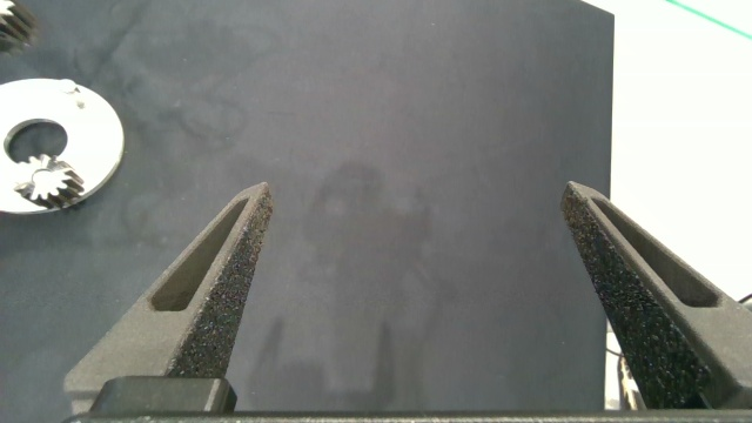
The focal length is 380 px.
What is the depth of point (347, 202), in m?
0.41
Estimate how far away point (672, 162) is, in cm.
53.4
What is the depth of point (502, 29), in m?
0.54
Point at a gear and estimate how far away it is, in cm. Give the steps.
Position in the image: (53, 187)
Opposite edges: (41, 205), (63, 161)
Apparent span = sqrt((63 - 41)^2 + (205 - 161)^2) = 49 px
Real span: about 4.3 cm
Distance from the camera = focal length * real span / apparent span = 380 * 4.3 / 49 = 33.3 cm
